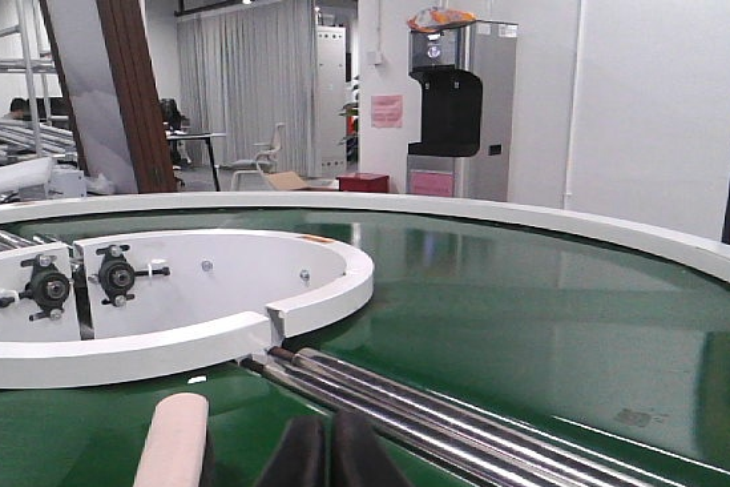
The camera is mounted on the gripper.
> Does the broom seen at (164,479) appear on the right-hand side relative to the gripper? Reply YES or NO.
NO
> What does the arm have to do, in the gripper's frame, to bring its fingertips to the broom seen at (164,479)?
3.4 inches to the left, 6.3 inches down, 8.2 inches forward
